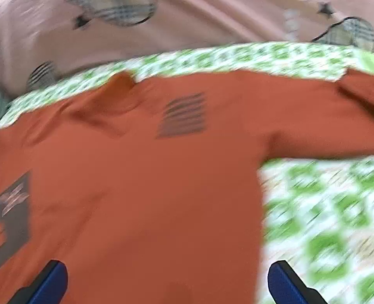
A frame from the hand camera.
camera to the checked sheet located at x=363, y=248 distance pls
The checked sheet located at x=363, y=248 sits about 15.5 centimetres away.
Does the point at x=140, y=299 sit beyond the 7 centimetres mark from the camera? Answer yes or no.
yes
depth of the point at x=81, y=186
Approximately 30.5 centimetres.
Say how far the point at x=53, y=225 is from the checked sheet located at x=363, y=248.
Just about 34.8 centimetres.
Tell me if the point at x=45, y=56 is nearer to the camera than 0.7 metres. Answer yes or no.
yes
